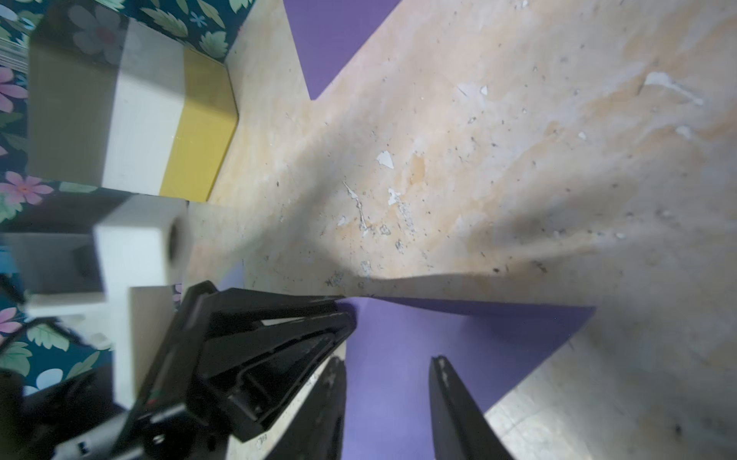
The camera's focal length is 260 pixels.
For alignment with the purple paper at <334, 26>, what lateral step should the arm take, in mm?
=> My estimate is 39 mm to the left.
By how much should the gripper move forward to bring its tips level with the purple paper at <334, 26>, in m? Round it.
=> About 0.19 m along the axis.
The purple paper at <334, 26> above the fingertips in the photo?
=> Yes.
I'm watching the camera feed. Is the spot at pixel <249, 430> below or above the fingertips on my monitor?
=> In the camera image, the spot at pixel <249, 430> is below the fingertips.
